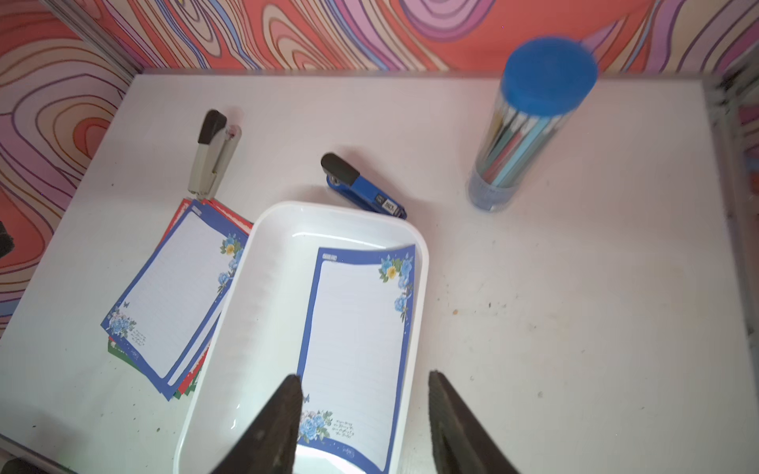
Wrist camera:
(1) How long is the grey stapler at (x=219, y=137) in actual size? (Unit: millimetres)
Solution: 148 millimetres
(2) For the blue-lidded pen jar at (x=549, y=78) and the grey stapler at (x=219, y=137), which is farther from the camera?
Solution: the grey stapler
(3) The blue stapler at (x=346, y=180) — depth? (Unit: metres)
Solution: 0.403 metres
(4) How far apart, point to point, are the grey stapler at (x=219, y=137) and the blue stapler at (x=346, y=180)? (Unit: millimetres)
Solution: 276 millimetres
